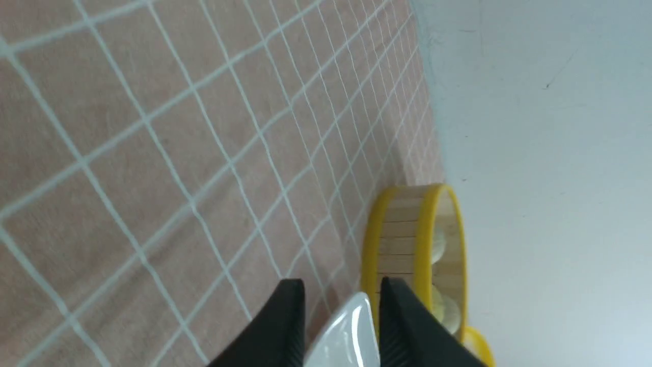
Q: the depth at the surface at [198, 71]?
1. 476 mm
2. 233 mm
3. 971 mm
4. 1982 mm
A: 2
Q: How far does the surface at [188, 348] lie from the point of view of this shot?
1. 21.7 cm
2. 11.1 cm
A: 1
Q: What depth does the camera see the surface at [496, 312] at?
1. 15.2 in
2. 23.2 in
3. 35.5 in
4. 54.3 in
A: 3
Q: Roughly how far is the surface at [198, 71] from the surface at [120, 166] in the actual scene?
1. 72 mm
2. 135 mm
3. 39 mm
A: 1
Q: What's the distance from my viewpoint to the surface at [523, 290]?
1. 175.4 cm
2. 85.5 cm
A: 2
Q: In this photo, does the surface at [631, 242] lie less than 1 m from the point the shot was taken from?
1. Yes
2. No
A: 1
